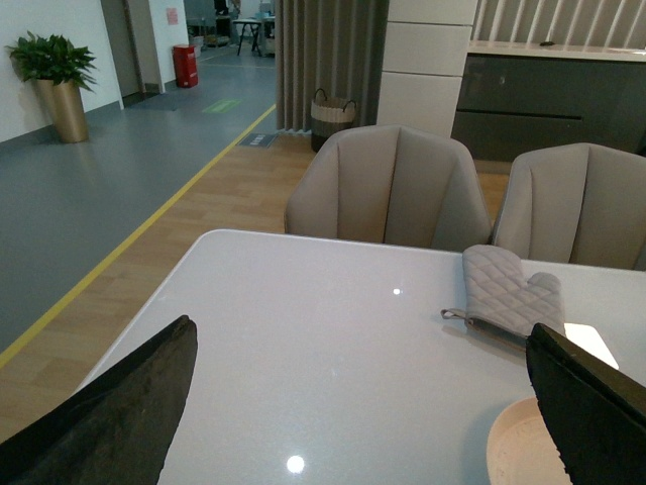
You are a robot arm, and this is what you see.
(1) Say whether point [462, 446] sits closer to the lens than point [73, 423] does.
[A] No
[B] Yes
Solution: A
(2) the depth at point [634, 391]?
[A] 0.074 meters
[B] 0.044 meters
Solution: A
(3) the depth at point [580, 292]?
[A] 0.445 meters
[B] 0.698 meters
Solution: B
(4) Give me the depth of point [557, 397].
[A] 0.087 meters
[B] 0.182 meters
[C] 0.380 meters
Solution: A
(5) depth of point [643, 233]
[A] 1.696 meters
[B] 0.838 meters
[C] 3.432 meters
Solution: B
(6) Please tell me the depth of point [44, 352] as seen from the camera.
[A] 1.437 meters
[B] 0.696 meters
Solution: A
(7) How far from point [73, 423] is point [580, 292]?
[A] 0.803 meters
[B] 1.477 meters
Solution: A
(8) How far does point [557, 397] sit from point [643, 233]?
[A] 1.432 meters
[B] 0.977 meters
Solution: B
